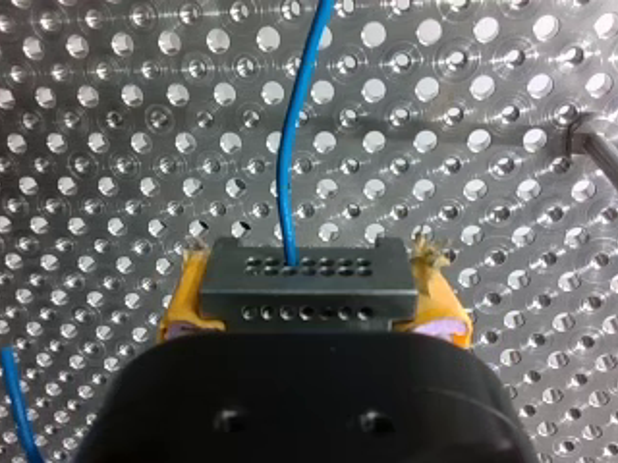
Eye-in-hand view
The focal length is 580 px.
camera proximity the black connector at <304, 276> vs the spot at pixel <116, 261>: the black connector at <304, 276>
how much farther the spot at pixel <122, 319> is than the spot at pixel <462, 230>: 2 inches
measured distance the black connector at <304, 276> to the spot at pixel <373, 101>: 5 inches
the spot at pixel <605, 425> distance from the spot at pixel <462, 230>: 5 inches
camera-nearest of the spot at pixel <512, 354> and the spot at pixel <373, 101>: the spot at pixel <373, 101>
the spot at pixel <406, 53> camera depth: 9 inches
